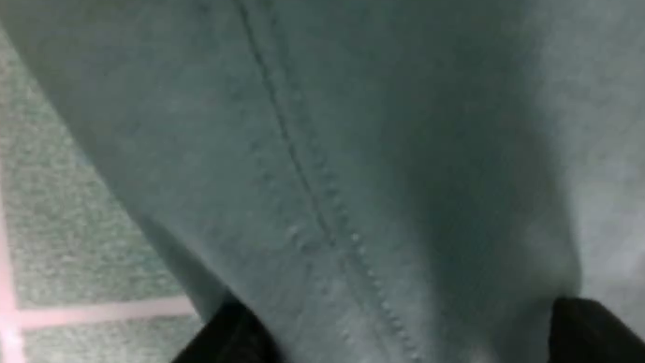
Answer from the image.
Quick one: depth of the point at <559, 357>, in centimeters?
11.1
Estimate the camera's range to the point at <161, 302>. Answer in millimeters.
120
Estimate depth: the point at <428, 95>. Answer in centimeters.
10.9
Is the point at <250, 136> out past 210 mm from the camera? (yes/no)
no
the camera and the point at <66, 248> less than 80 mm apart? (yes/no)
no
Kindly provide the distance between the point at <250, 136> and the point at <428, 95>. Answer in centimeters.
2.3
